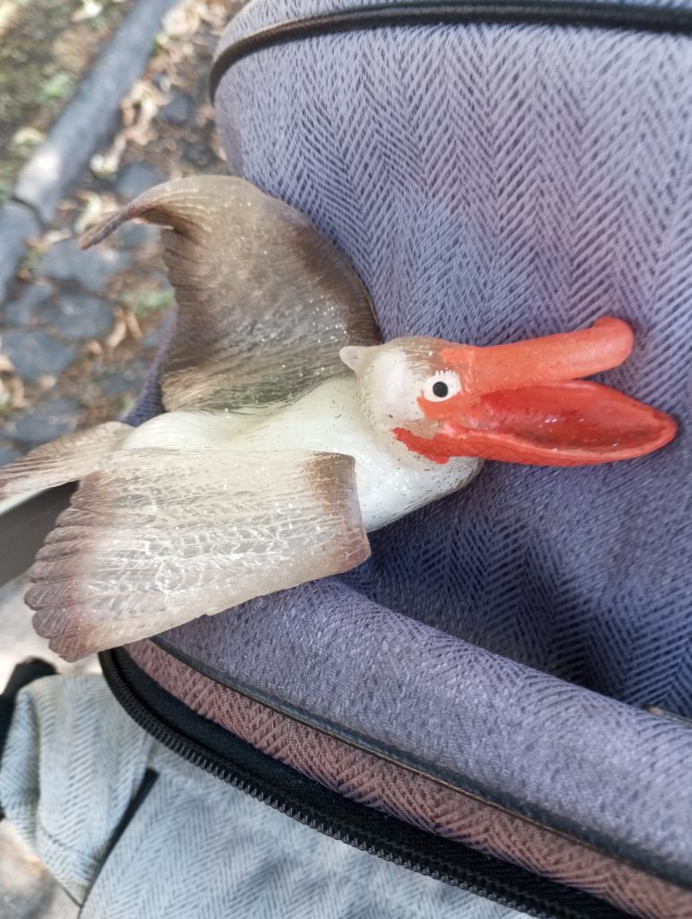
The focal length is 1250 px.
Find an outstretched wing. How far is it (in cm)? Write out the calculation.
Position in the image: (189, 540)
Endpoints: (30, 590), (354, 491)
Span in the image = sqrt((354 - 30)**2 + (590 - 491)**2) = 339 px
Physical span ~ 6.0 cm
Depth = focal length * physical span / span in the image = 1250 * 6.0 / 339 = 22.1 cm
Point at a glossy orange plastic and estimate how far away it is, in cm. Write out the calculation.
Position in the image: (543, 404)
Endpoints: (397, 428), (670, 417)
Span in the image = sqrt((670 - 397)**2 + (428 - 417)**2) = 273 px
Physical span ~ 4.8 cm
Depth = focal length * physical span / span in the image = 1250 * 4.8 / 273 = 22.0 cm
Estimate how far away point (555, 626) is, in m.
0.25
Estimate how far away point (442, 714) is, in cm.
20.8
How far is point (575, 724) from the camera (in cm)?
20.2
